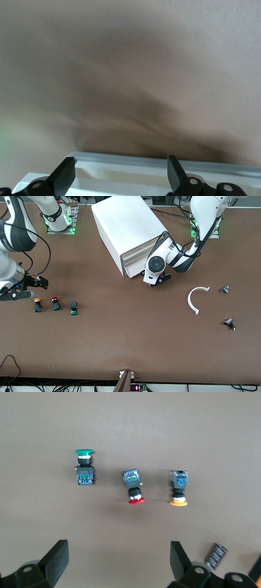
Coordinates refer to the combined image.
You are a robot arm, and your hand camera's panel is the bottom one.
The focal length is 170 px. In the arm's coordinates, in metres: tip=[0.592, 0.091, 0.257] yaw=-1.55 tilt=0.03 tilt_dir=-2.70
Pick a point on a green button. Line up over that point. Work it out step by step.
Green button: pixel (84, 468)
Spot straight below the gripper: (125, 490)
Offset right in the picture ≈ -0.090 m
Offset up in the picture ≈ 0.058 m
Picture right, in the arm's axes = (cos(yaw), sin(yaw)) = (cos(-1.55), sin(-1.55)) = (0.021, -1.000)
Picture up, in the arm's axes = (-sin(yaw), cos(yaw)) = (1.000, 0.021)
Move = offset right * picture right + offset up * picture up = -0.090 * (0.021, -1.000) + 0.058 * (1.000, 0.021) = (0.056, 0.091) m
Target = tip + move = (0.592, 0.091) + (0.056, 0.091) = (0.648, 0.182) m
Length of the move = sqrt(0.056^2 + 0.091^2) = 0.107 m
Lined up already (within 0.02 m)? 0.107 >= 0.02, so no
